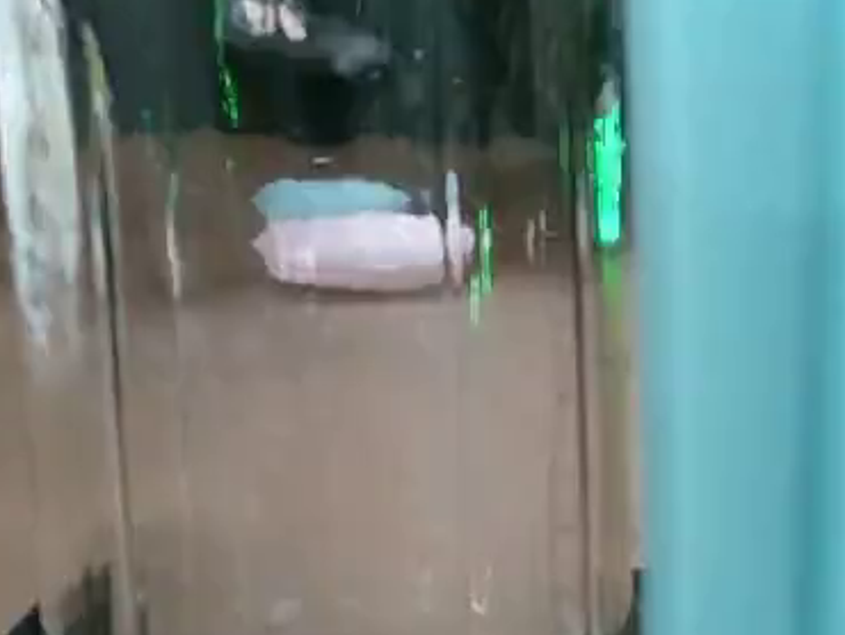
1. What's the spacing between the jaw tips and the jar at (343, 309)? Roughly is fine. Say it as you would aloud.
seven centimetres
